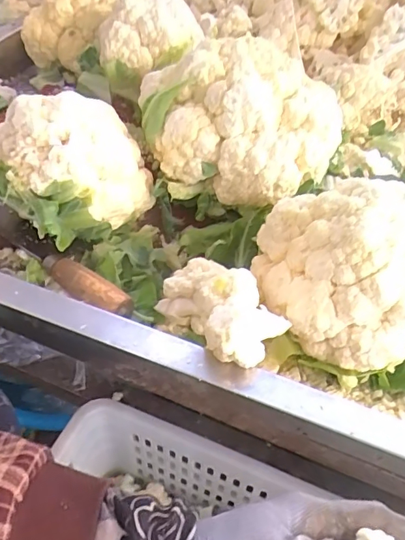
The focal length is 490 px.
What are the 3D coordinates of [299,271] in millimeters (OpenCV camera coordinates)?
(83, 1, 413)

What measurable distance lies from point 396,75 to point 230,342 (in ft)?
1.81

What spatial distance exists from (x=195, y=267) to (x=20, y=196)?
187 mm

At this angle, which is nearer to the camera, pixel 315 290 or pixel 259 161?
pixel 315 290

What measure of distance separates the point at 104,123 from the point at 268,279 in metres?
0.22

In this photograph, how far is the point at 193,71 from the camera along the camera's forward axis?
1.520 feet

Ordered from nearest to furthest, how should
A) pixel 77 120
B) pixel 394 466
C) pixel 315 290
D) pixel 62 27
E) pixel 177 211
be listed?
pixel 394 466 → pixel 315 290 → pixel 77 120 → pixel 177 211 → pixel 62 27

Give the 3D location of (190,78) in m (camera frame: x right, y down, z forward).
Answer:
(-0.012, -0.182, 0.467)

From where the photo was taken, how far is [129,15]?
22.72 inches

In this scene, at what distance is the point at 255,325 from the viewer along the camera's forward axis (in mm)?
387

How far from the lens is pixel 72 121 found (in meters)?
0.46

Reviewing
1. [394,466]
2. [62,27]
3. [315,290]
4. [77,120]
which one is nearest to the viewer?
[394,466]

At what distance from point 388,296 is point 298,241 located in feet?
0.29

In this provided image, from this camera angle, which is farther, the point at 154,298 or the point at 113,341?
the point at 154,298

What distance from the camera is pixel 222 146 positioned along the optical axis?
0.47 meters

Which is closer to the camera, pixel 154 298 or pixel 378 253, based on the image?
pixel 378 253

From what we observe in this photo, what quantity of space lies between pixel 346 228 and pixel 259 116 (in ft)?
0.49

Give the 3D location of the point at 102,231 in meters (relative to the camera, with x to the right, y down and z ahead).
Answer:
(-0.099, -0.038, 0.488)

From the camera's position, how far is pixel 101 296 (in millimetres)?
448

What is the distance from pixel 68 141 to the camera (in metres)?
0.45

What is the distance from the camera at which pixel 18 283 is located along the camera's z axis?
17.21 inches

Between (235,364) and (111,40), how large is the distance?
39.8 centimetres

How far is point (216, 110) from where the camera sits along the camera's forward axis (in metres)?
0.46
